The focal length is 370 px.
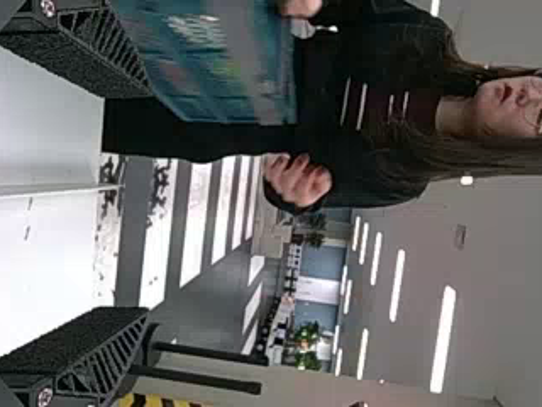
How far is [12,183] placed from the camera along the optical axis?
439mm

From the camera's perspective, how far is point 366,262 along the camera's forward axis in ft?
31.894

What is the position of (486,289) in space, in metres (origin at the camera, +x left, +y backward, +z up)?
(-1.924, -3.168, -0.764)

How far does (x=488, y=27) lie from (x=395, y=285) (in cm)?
416.5

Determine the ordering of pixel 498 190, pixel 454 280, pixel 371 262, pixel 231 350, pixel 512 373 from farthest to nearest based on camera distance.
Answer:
pixel 371 262 > pixel 231 350 > pixel 454 280 > pixel 498 190 > pixel 512 373

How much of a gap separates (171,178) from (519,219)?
2.719 meters

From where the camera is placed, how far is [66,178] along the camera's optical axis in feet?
1.734

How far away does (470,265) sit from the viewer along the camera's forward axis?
359.3 centimetres

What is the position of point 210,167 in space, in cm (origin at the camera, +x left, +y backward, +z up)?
(59.2, -368.4, 36.3)

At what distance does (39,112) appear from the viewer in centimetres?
46.8

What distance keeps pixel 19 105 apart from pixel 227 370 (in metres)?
2.800

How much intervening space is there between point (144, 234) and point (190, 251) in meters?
0.974

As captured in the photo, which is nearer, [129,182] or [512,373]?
[129,182]

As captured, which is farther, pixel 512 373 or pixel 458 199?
pixel 458 199

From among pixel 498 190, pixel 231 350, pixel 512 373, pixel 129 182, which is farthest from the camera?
pixel 231 350

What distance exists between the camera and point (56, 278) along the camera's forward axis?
0.539m

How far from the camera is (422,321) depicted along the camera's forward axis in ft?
15.719

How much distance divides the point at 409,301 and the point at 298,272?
9.155 metres

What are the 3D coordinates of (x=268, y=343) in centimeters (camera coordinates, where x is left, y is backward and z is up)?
(5.2, -886.8, -337.4)

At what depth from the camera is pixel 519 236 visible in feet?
9.102

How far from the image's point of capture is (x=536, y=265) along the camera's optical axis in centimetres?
252.0

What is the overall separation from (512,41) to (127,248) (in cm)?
375.6

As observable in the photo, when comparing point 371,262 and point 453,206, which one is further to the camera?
point 371,262
